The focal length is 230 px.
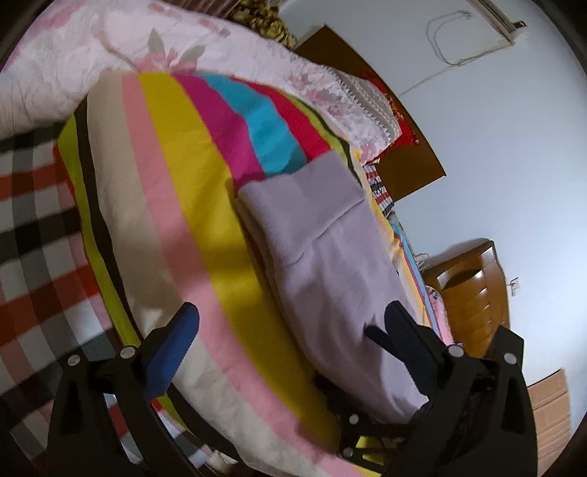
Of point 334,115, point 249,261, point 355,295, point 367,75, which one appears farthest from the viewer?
point 367,75

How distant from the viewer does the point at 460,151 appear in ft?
3.819

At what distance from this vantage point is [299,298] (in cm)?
15.6

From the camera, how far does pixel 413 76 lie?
1.116m

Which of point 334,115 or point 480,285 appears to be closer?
point 334,115

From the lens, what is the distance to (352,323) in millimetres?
175

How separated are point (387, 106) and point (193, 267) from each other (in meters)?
1.374

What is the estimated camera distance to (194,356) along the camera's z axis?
0.378 feet

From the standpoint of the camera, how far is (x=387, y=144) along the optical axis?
3.475 feet

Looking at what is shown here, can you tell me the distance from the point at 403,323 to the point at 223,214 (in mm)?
134

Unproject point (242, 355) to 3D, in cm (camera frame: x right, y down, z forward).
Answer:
(-3.2, 7.3, 13.0)

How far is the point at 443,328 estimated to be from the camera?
1127 mm

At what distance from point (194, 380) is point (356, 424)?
119 millimetres

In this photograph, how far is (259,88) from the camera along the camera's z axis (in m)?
0.267

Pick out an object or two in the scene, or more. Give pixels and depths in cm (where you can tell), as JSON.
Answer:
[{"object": "bedspread", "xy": [176, 206], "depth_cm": 13.5}, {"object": "wooden dresser", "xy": [473, 290], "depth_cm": 127.1}, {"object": "pants", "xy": [330, 250], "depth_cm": 18.9}, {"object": "pink floral quilt", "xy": [110, 48]}, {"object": "wooden headboard", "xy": [404, 151], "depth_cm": 134.8}]

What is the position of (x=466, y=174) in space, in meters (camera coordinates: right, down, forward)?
(1.232, -0.475, 1.195)

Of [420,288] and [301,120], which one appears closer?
[301,120]

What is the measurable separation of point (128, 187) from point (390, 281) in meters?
0.279
